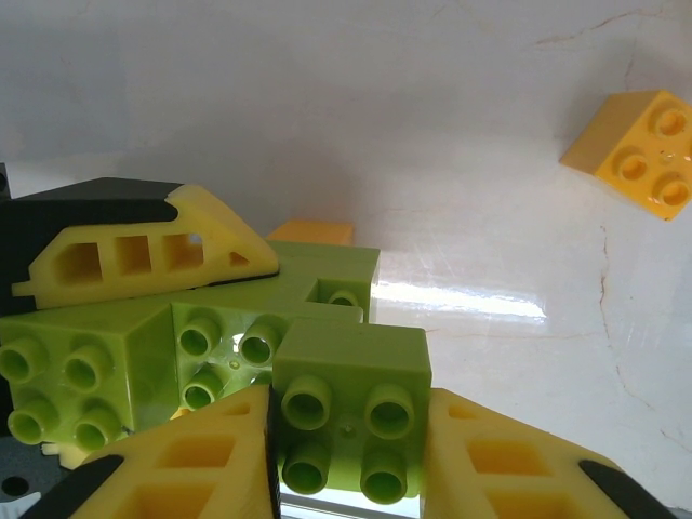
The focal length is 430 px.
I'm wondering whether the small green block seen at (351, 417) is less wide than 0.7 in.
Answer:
no
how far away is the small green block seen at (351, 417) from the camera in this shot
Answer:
It's about 3.4 in away.
